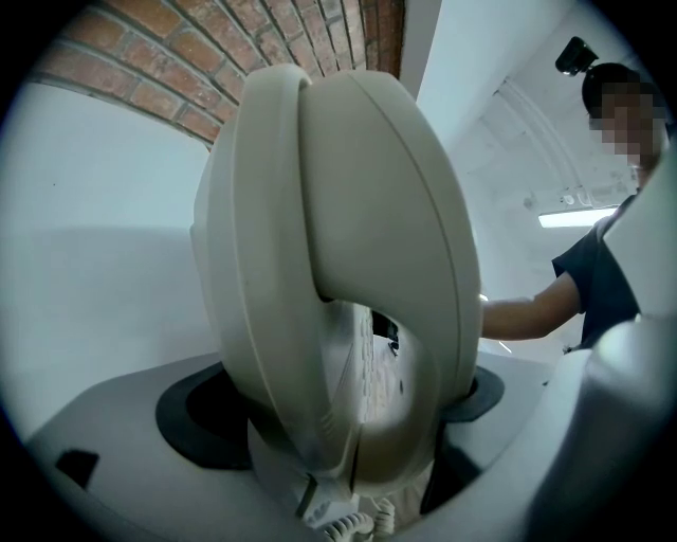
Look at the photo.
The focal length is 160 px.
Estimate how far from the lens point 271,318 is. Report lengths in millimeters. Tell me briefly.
The camera is separated from point 271,318 by 48 mm.
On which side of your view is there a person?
The person is on the right side of my view.
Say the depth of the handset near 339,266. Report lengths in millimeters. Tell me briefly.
Looking through the camera, the handset near 339,266 is about 53 mm away.
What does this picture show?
It shows a fisheye close-up of a cream-coloured object resembling a telephone handset, with a coiled cord below it and a person in a dark top to the right.
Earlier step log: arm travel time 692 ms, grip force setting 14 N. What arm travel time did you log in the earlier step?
The logged arm travel time was 692 ms.
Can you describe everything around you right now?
A large cream-coloured object that looks like a telephone handset fills the middle of my view, with a coiled cord below it. Behind it are white walls and an area of reddish brick at the top. On the right, a person in a dark short-sleeved top has an arm extended towards the middle, with a bright light strip behind them.
